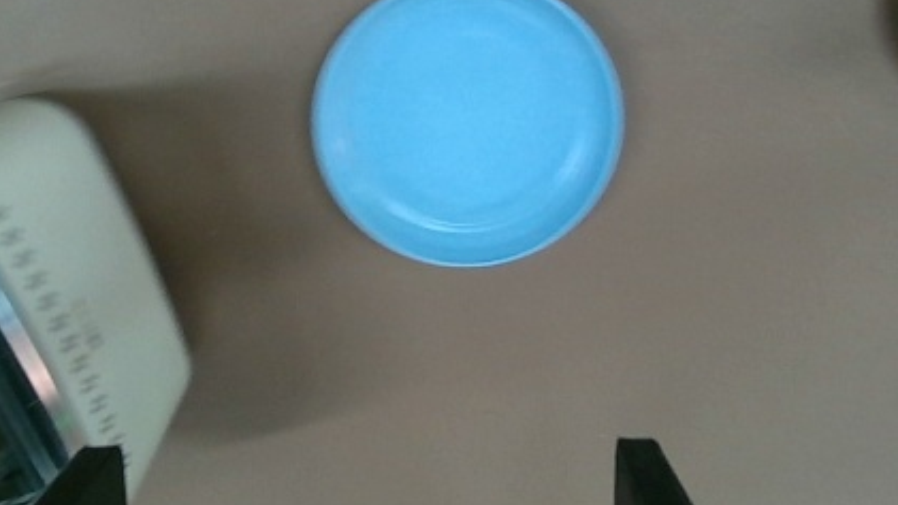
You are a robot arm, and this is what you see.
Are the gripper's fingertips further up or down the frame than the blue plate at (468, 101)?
Down.
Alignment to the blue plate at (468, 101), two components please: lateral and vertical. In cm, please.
Right: 3.6 centimeters, up: 5.9 centimeters.
